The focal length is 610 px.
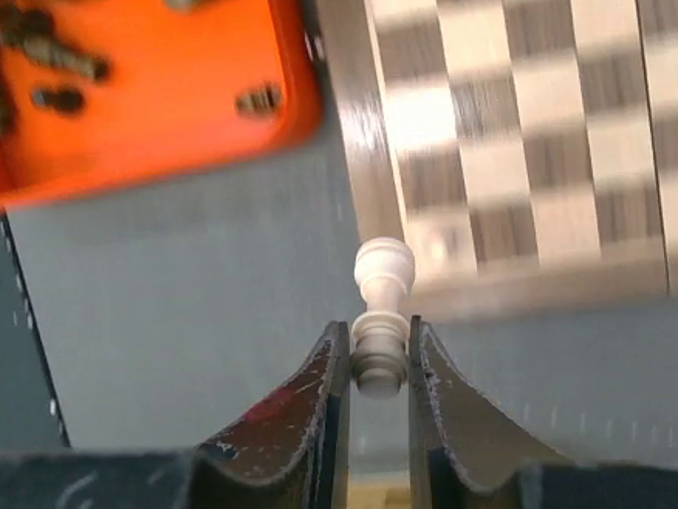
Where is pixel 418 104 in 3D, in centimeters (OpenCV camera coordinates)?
(3.8, -7.1, 28.4)

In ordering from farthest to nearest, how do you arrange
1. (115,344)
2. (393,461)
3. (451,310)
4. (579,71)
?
(115,344), (393,461), (451,310), (579,71)

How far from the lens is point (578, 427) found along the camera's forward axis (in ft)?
1.043

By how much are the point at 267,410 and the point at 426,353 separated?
3.8 centimetres

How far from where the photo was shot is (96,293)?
36.2cm

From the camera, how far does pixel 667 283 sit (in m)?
0.273

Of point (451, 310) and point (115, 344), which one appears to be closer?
point (451, 310)

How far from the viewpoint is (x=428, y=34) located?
0.912 ft

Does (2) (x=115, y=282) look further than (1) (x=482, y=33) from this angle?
Yes

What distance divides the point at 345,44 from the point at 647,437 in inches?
10.14

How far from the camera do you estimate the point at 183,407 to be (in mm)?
363

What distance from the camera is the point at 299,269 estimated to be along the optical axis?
0.335m

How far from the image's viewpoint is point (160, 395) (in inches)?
14.36

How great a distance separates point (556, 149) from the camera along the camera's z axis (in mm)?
274

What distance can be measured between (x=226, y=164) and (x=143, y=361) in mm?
126

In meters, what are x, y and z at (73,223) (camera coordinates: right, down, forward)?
(-0.149, -0.017, 0.357)

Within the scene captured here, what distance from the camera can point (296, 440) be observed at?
0.266 feet

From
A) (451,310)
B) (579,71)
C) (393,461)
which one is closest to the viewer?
(579,71)

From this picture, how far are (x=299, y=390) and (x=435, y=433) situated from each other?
27 millimetres

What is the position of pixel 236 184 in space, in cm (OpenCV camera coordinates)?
(-5.5, -3.8, 33.4)

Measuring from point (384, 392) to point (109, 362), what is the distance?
0.274 meters

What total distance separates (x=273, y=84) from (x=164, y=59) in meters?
0.060

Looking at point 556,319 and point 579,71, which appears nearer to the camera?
point 579,71
